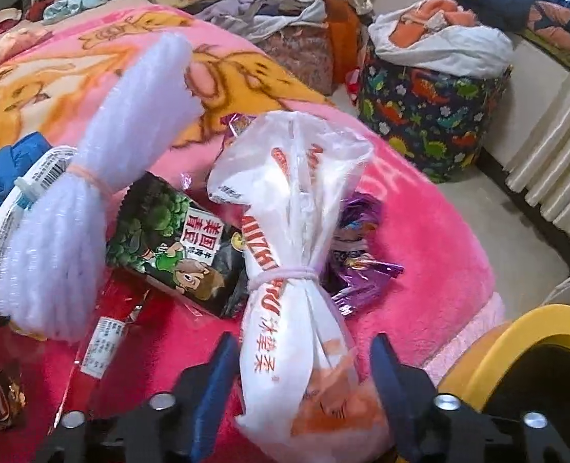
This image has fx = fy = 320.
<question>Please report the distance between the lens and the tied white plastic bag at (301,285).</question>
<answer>Roughly 4.4 inches.</answer>
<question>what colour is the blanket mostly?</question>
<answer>pink, with some orange</answer>
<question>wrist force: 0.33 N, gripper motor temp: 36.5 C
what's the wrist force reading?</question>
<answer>The wrist force is 0.33 N.</answer>
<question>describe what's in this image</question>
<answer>Tied plastic bags and colourful packets lie on a printed blanket, with dark gripper fingers at the bottom and a yellow-rimmed round object at the lower right.</answer>
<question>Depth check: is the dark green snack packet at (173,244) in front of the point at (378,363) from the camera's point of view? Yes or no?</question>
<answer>No</answer>
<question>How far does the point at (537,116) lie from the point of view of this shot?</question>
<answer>I'd estimate 33.8 inches.</answer>
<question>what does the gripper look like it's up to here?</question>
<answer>picking up a tied plastic bag</answer>
